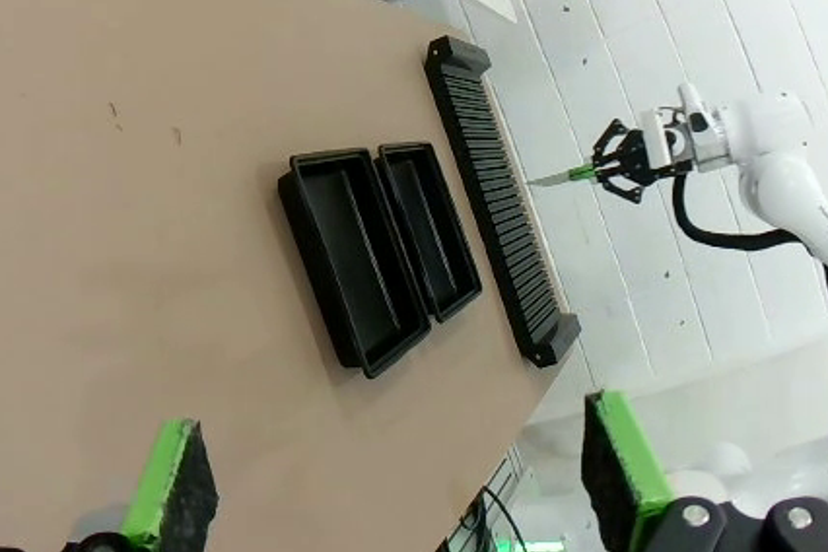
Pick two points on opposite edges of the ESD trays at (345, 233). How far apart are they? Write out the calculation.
True size ≈ 19.5 cm
Opposite edges: (317, 152), (392, 365)
Size in the image = √((392 - 317)² + (365 - 152)²) = 226 px
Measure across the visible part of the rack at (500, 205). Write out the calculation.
True size ≈ 49.0 cm
Opposite edges: (446, 35), (557, 364)
Size in the image = √((557 - 446)² + (364 - 35)²) = 347 px
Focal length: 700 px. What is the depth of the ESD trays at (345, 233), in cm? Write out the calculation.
Depth = focal length · true size / size in the image = 700 · 19.5 / 226 = 60.4 cm
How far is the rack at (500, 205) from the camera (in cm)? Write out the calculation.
Depth = focal length · true size / size in the image = 700 · 49.0 / 347 = 98.8 cm
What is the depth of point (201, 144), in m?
0.500
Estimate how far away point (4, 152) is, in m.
0.342
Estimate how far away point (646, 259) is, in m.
2.038
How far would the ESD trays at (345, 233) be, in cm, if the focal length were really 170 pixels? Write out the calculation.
Depth = focal length · true size / size in the image = 170 · 19.5 / 226 = 14.7 cm
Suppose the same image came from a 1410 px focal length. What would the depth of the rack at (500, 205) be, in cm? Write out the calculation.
Depth = focal length · true size / size in the image = 1410 · 49.0 / 347 = 199.1 cm
